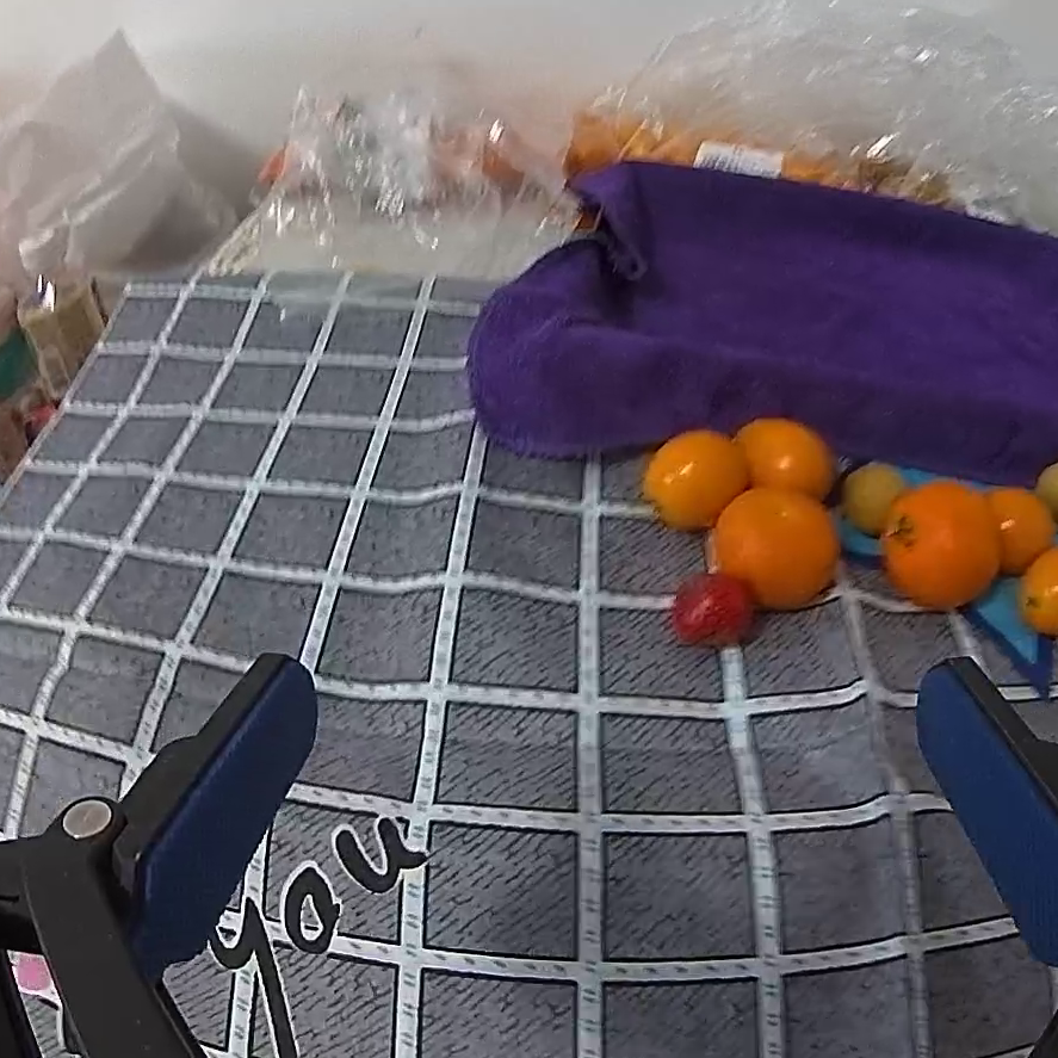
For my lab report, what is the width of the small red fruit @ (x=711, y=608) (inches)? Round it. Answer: That'd be about 1 inch.
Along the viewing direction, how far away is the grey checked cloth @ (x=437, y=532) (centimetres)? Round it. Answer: It's about 24 centimetres away.
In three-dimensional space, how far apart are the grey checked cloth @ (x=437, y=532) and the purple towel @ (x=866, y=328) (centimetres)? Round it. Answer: Somewhere around 23 centimetres.
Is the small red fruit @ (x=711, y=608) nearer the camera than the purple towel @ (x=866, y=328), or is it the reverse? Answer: The closer one is the small red fruit.
